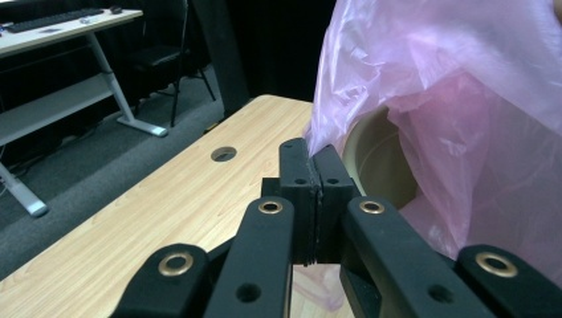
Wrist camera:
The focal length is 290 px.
- Which is nearest the camera out of the spot at pixel <11, 133> and the spot at pixel <121, 265>?
- The spot at pixel <121, 265>.
- How far is the spot at pixel <19, 134> located from the spot at pixel <243, 296> (metres)?
- 2.10 meters.
- Which of the spot at pixel <243, 296> and the spot at pixel <318, 206> is at the front, depth-wise?
- The spot at pixel <243, 296>.
- Estimate the true distance between the spot at pixel <11, 133> and the spot at pixel <318, 206>. Use metres.
- 2.07 meters.
- Tell me how far into the scene the spot at pixel <110, 200> sits, measured from the camera. Use metres.
- 1.47 meters.
- what is distance of the spot at pixel <19, 134> to the camera
Use metres.
- 1.57 meters.
- What's the straight distance from the spot at pixel <110, 200> over to the spot at pixel <121, 265> (metres)?
- 1.29 meters.
- How far into the scene is the spot at pixel <20, 28>, counting from the camera (metres)?
- 1.41 meters.
